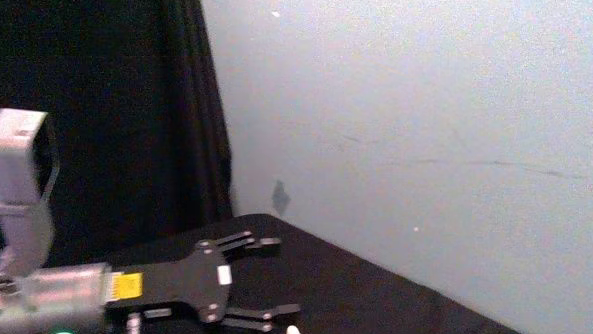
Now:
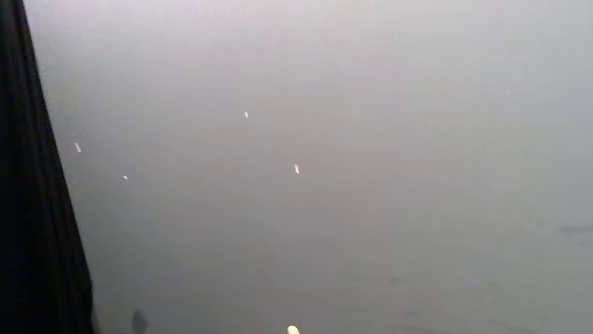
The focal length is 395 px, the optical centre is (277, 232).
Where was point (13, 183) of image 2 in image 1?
[155, 33]
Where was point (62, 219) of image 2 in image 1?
[204, 77]
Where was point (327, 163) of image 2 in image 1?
out of view
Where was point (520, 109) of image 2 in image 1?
out of view
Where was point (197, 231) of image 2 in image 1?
[368, 78]
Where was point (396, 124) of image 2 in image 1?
out of view
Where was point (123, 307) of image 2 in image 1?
[263, 180]
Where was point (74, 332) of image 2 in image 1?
[213, 203]
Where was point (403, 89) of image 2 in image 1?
out of view
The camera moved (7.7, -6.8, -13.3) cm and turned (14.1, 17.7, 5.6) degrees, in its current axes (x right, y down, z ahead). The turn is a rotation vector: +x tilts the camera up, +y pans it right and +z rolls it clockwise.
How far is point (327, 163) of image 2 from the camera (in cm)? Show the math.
Match in image 1: out of view, so can't triangulate
Estimated depth ~ 49.4 cm
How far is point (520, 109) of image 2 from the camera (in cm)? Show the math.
Match in image 1: out of view, so can't triangulate
Estimated depth ~ 35.4 cm
